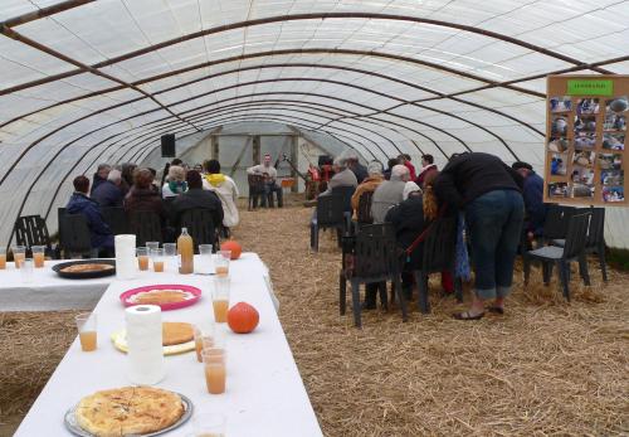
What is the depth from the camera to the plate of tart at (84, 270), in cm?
348.4
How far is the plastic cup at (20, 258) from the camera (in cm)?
352.3
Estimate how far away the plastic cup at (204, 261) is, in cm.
363.3
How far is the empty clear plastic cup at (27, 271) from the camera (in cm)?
337.7
